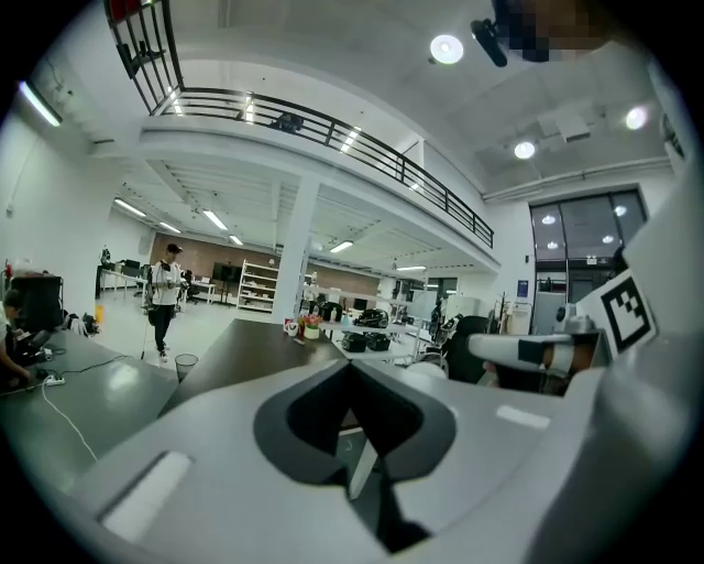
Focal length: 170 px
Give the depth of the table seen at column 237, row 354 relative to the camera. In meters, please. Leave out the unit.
0.70
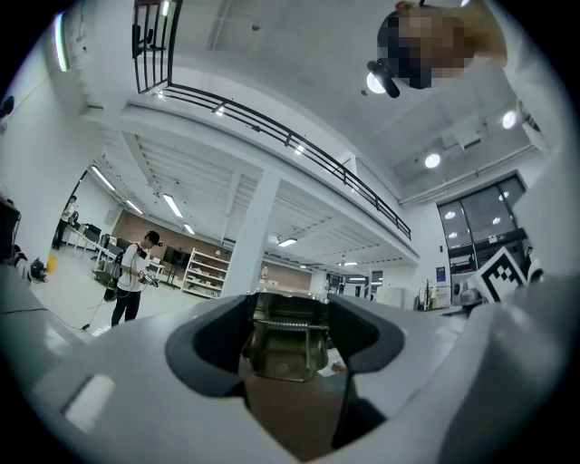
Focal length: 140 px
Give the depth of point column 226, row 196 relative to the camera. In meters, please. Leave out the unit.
2.48
